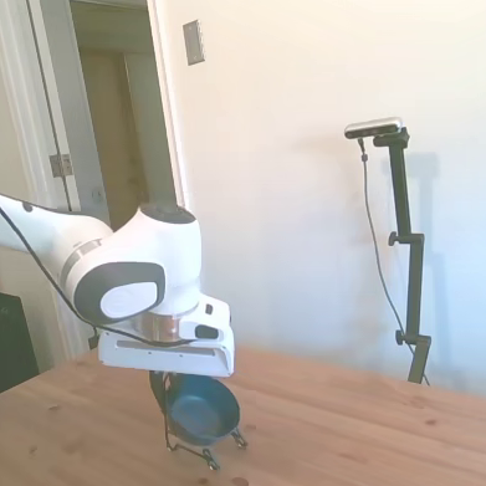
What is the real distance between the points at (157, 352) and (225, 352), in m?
0.099
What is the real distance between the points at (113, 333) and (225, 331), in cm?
15.9
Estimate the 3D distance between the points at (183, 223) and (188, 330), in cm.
15.0
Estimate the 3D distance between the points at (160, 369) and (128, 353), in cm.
5.3
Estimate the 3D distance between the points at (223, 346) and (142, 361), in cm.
12.4
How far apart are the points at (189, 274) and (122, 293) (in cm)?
9.4
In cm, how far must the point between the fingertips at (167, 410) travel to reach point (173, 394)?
5.0
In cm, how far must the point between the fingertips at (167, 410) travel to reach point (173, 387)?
6.5
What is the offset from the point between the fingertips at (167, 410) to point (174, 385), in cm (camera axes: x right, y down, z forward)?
1.6, -5.0, -4.3
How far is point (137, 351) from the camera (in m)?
0.702
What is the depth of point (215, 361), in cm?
69.9
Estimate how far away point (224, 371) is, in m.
0.707
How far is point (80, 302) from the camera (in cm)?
55.5
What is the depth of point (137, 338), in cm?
69.1
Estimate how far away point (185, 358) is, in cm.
70.2
